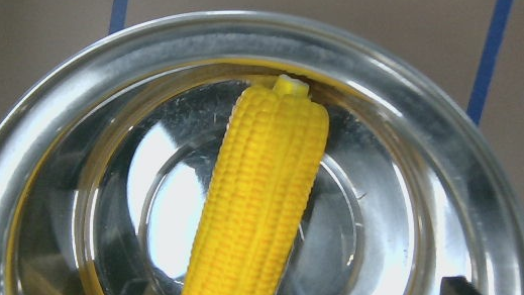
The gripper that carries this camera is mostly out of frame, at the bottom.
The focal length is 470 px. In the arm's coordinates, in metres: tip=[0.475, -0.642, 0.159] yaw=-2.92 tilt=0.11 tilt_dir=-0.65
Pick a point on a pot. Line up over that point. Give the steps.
Pot: pixel (82, 201)
Where the gripper would land: (293, 232)
Offset right in the picture ~ -0.112 m
Offset up in the picture ~ 0.012 m
Picture right, in the arm's axes = (cos(yaw), sin(yaw)) = (cos(-2.92), sin(-2.92)) = (-0.976, -0.220)
Picture up, in the arm's axes = (-sin(yaw), cos(yaw)) = (0.220, -0.976)
Move = offset right * picture right + offset up * picture up = -0.112 * (-0.976, -0.220) + 0.012 * (0.220, -0.976) = (0.112, 0.013) m
Goal = tip + move = (0.475, -0.642) + (0.112, 0.013) = (0.587, -0.629) m
Length of the move = sqrt(0.112**2 + 0.013**2) = 0.113 m
Already lined up (within 0.02 m)? 0.113 >= 0.02, so no
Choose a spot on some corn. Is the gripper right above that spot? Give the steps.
Corn: pixel (273, 145)
Where the gripper would land: (293, 232)
Offset right in the picture ~ -0.009 m
Offset up in the picture ~ 0.043 m
Picture right, in the arm's axes = (cos(yaw), sin(yaw)) = (cos(-2.92), sin(-2.92)) = (-0.976, -0.220)
Picture up, in the arm's axes = (-sin(yaw), cos(yaw)) = (0.220, -0.976)
Move = offset right * picture right + offset up * picture up = -0.009 * (-0.976, -0.220) + 0.043 * (0.220, -0.976) = (0.018, -0.040) m
Goal = tip + move = (0.475, -0.642) + (0.018, -0.040) = (0.493, -0.682) m
Length of the move = sqrt(0.018**2 + (-0.040)**2) = 0.044 m
Lined up (within 0.02 m)? 0.044 >= 0.02, so no
